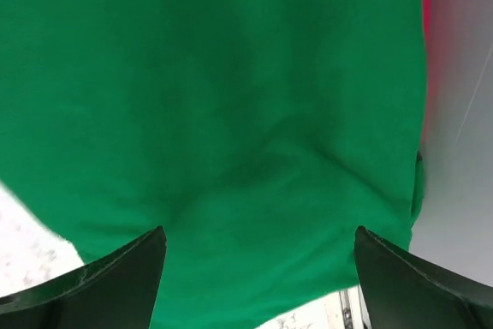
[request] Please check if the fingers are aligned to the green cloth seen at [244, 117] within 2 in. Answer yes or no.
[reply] Yes.
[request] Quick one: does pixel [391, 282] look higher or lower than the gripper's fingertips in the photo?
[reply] Lower.
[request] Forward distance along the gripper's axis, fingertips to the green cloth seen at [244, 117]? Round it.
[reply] 4 cm.
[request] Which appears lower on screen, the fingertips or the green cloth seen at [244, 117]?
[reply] The fingertips.
